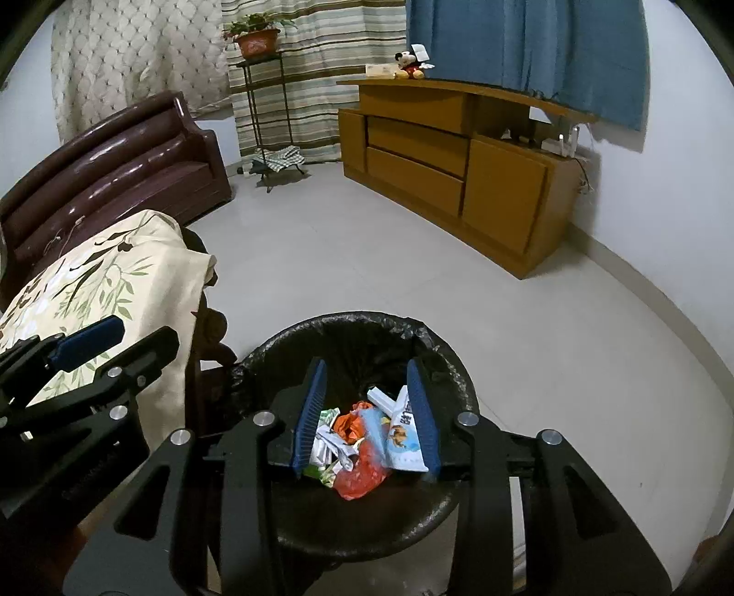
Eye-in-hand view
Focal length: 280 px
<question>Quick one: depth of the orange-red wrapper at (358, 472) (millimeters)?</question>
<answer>230 millimeters or so.</answer>
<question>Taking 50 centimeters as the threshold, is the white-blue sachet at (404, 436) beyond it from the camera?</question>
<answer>no</answer>
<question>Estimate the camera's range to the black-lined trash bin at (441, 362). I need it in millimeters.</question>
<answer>I'd estimate 248 millimeters.</answer>
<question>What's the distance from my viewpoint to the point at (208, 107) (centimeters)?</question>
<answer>Roughly 164.1 centimeters.</answer>
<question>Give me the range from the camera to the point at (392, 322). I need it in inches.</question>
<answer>About 11.2 inches.</answer>
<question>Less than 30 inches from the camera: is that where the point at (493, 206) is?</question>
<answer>no</answer>
